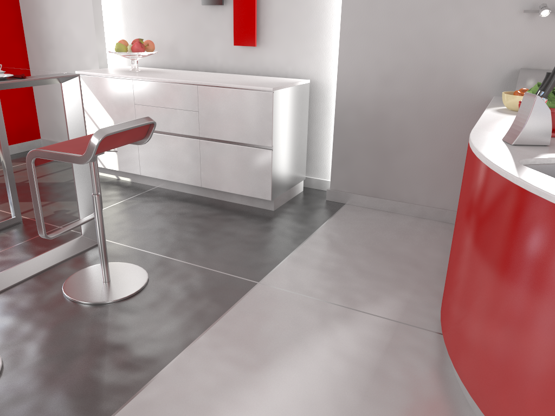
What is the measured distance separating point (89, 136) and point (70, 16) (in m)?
2.64

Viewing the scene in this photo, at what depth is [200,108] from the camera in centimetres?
345

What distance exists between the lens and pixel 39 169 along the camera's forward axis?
4324 mm

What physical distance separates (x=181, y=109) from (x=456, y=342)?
8.36ft

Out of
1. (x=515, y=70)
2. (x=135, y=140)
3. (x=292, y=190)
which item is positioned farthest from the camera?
(x=292, y=190)

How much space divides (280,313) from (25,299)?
48.8 inches

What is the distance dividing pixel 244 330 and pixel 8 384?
93cm

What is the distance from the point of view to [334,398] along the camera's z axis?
1751 mm

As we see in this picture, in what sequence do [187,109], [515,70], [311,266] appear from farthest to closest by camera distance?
[187,109] → [515,70] → [311,266]

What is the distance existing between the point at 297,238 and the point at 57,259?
1411 mm

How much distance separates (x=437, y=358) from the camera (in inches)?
77.8

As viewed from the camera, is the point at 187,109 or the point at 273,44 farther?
the point at 273,44

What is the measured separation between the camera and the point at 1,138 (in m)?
2.97

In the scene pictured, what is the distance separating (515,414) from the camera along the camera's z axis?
55.8 inches

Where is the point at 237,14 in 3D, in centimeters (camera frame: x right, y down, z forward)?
(-32, -152, 377)

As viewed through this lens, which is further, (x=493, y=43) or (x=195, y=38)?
(x=195, y=38)

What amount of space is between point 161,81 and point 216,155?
2.25ft

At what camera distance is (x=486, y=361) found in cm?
154

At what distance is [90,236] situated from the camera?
2901 mm

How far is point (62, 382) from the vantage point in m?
1.80

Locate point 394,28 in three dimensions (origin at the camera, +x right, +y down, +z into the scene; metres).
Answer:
(0.76, -1.17, 3.13)

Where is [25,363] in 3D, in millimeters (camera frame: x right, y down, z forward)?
(-996, 613, 1898)

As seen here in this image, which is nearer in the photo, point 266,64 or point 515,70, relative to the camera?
point 515,70
